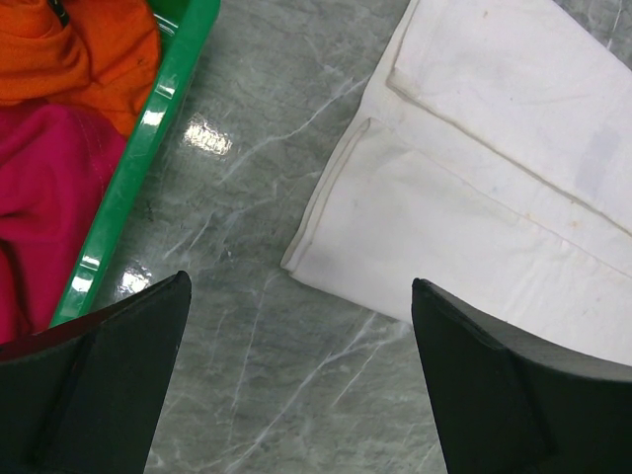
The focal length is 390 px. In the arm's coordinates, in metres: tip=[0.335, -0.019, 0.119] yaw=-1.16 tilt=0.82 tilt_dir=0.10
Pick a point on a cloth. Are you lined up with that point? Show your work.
Cloth: at (60, 150)
Going straight down, the gripper lands at: (254, 248)
Offset right in the image ≈ -0.096 m
Offset up in the image ≈ 0.054 m
Image right, in the arm's axes = (cos(yaw), sin(yaw)) = (cos(-1.16), sin(-1.16)) = (0.399, -0.917)
Image up, in the arm's axes = (-sin(yaw), cos(yaw)) = (0.917, 0.399)
Move = offset right × image right + offset up × image up = -0.096 × (0.399, -0.917) + 0.054 × (0.917, 0.399) = (0.011, 0.110) m
Goal = tip + move = (0.335, -0.019) + (0.011, 0.110) = (0.346, 0.091) m
Length of the move = √(0.011² + 0.110²) = 0.111 m
Lined up (within 0.02 m)? 0.111 ≥ 0.02, so no
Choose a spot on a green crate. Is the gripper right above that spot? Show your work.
Green crate: at (185, 20)
Going straight down, the gripper lands at: (254, 248)
Offset right in the image ≈ -0.040 m
Offset up in the image ≈ 0.108 m
Image right, in the arm's axes = (cos(yaw), sin(yaw)) = (cos(-1.16), sin(-1.16)) = (0.399, -0.917)
Image up, in the arm's axes = (-sin(yaw), cos(yaw)) = (0.917, 0.399)
Move = offset right × image right + offset up × image up = -0.040 × (0.399, -0.917) + 0.108 × (0.917, 0.399) = (0.083, 0.080) m
Goal = tip + move = (0.335, -0.019) + (0.083, 0.080) = (0.418, 0.061) m
Length of the move = √(0.083² + 0.080²) = 0.115 m
Lined up (within 0.02 m)? 0.115 ≥ 0.02, so no
